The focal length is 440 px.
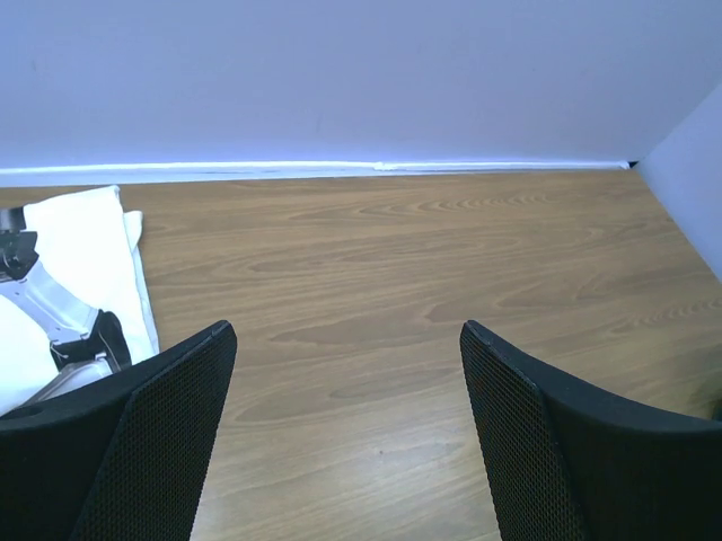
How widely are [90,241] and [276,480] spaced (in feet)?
0.99

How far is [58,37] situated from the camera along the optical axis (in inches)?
16.51

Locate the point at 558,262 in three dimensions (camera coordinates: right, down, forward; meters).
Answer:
(0.290, -0.021, 0.655)

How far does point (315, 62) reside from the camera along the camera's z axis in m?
0.51

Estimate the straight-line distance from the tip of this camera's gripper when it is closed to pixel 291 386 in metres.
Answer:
0.33

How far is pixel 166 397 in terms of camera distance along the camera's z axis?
0.10 meters

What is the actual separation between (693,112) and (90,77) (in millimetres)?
937

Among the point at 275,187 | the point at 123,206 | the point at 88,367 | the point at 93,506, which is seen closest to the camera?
the point at 93,506

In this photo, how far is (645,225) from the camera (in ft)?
2.49

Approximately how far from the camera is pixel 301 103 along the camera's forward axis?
555 mm

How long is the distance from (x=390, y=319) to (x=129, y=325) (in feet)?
0.91

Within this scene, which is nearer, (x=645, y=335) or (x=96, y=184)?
(x=96, y=184)

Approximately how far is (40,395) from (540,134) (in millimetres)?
750

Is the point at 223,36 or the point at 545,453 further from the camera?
the point at 223,36

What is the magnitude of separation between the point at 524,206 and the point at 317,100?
1.191ft

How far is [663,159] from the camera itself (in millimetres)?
838

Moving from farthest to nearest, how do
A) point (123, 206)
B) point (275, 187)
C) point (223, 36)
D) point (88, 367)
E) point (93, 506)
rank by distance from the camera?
point (275, 187)
point (123, 206)
point (223, 36)
point (88, 367)
point (93, 506)

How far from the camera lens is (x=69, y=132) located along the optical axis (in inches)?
19.89

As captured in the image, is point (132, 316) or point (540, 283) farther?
point (540, 283)

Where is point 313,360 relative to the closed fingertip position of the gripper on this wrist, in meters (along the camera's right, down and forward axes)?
(-0.048, 0.072, 0.328)

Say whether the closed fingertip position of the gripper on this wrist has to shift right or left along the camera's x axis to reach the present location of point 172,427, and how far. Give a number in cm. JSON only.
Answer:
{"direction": "left", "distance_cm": 3.8}

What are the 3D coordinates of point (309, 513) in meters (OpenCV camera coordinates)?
(-0.049, 0.215, 0.397)

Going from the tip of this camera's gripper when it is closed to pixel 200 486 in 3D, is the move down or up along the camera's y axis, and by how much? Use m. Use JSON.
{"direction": "down", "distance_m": 0.039}

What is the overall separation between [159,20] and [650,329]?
2.369ft

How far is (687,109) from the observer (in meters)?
0.78

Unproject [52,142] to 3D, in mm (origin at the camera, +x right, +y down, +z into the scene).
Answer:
(-364, -156, 511)

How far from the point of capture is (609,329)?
60.8 centimetres
